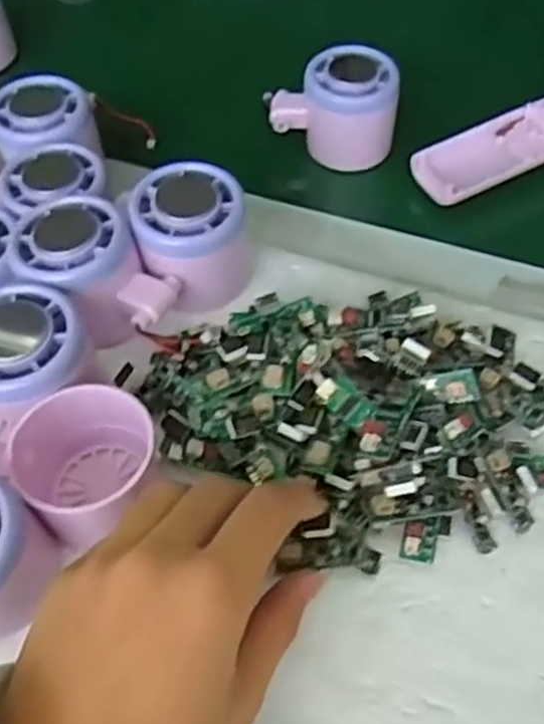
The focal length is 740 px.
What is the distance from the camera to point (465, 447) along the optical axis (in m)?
0.318

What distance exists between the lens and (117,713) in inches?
8.48

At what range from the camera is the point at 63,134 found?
418mm

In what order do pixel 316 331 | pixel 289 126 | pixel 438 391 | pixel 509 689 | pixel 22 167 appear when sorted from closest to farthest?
1. pixel 509 689
2. pixel 438 391
3. pixel 316 331
4. pixel 22 167
5. pixel 289 126

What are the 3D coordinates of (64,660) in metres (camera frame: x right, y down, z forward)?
(-0.063, 0.091, 0.230)

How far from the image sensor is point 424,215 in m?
0.473

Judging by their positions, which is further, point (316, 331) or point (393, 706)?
point (316, 331)

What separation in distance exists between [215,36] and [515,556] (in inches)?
22.02

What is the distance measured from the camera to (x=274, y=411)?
33.5cm

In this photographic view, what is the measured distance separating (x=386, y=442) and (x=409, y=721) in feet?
0.354

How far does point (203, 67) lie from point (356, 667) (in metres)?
0.574

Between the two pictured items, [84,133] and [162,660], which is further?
[84,133]

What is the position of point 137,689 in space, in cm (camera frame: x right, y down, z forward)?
(-3.9, 9.5, 21.7)

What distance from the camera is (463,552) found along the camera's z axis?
0.310 m

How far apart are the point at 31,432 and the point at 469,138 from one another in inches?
12.32

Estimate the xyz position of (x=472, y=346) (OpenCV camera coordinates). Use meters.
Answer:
(0.096, -0.007, 0.348)

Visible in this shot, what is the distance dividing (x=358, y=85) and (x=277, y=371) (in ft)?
0.659

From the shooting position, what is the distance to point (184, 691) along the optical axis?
0.713 feet

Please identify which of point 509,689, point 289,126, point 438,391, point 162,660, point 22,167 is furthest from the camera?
point 289,126

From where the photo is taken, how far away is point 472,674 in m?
0.288

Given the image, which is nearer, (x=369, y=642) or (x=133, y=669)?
(x=133, y=669)

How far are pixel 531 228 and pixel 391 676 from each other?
1.040ft

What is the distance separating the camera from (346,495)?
0.313 meters
